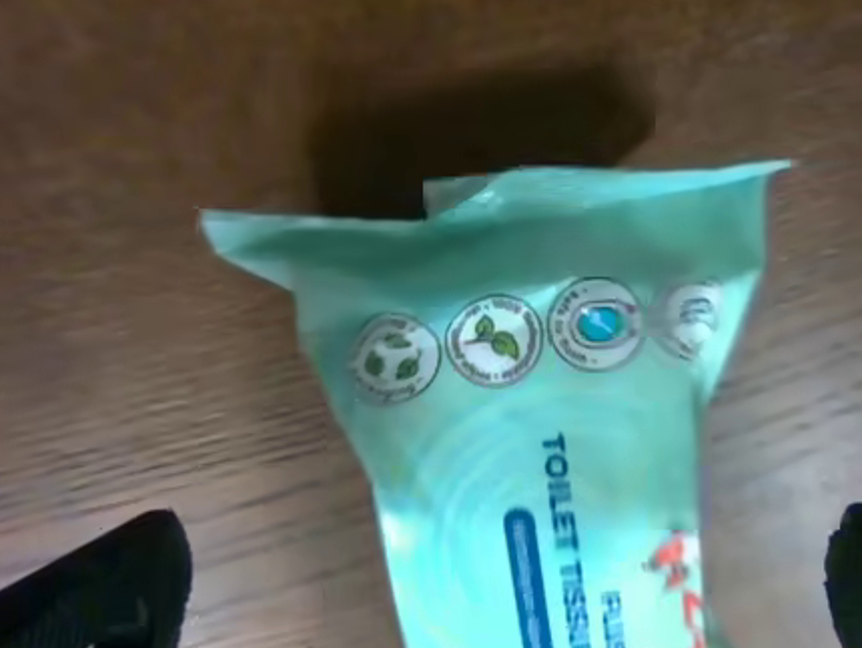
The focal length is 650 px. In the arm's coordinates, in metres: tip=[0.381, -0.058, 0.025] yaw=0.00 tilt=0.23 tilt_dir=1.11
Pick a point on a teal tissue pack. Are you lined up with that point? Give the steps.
Teal tissue pack: pixel (540, 434)
Going straight down, the gripper lands at: (512, 525)
Offset right in the image ≈ 0.004 m
Offset up in the image ≈ 0.014 m
Image right, in the arm's axes = (cos(yaw), sin(yaw)) = (cos(0.00), sin(0.00)) = (1.000, 0.000)
Image up, in the arm's axes = (-sin(yaw), cos(yaw)) = (0.000, 1.000)
Move = offset right · image right + offset up · image up = 0.004 · (1.000, 0.000) + 0.014 · (0.000, 1.000) = (0.004, 0.014) m
Target = tip + move = (0.381, -0.058) + (0.004, 0.014) = (0.385, -0.044) m
Distance to move = √(0.004² + 0.014²) = 0.015 m
Lined up (within 0.02 m)? 0.015 < 0.02, so yes
